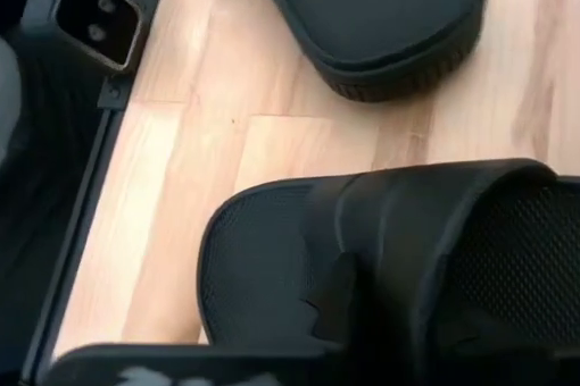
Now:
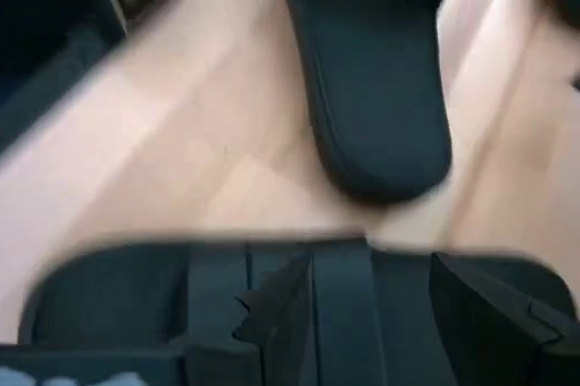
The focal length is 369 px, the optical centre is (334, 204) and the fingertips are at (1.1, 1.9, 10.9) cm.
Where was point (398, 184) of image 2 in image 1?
[406, 52]
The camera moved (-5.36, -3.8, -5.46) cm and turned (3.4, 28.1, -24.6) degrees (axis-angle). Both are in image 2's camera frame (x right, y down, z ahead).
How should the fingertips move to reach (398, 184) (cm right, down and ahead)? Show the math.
Match in image 1: (406, 52)
Lens distortion: small
With the camera's turn undone = (406, 52) rotated by (-3.4, -28.1, 24.6) degrees = (279, 82)
Shift in x = 279 - 398 = -119 px
Pixels from centre = 279 - 334 = -55 px
Depth = (focal length · move right - pixels from centre · move ahead) / shift = (369 · (-5.36) - (-55) · (-5.46)) / (-119) = (-1977.84 - 300.3) / (-119) = -2278.14 / (-119) = 19.1 cm
Right of the camera = (x - centre x) · depth / focal length = (398 - 334) · 19.1 / 369 = 3.3 cm
Down from the camera = (y - centre y) · depth / focal length = (184 - 204) · 19.1 / 369 = -1.0 cm
Offset = (right, down, depth) - fingertips = (3.3, -1.0, 19.1) - (1.1, 1.9, 10.9) = (2.2, -2.9, 8.2) cm
Between the fingers? no
